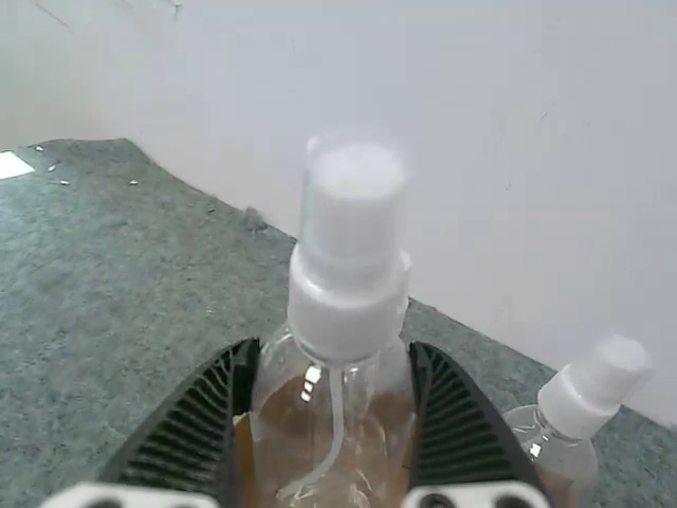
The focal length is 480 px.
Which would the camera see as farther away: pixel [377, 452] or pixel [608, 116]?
pixel [608, 116]
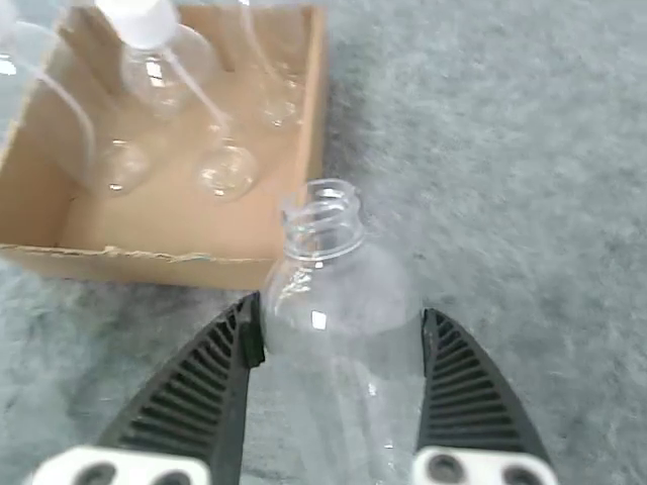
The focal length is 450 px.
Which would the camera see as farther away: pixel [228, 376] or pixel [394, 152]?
pixel [394, 152]
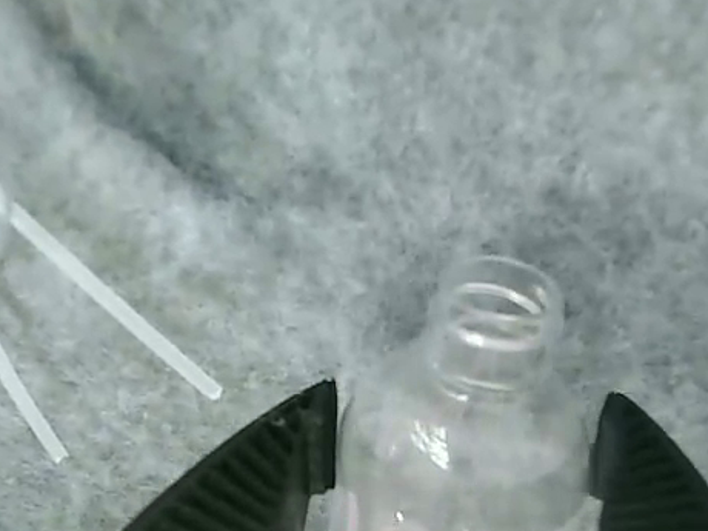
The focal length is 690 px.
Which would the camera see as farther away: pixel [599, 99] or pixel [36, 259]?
pixel [36, 259]
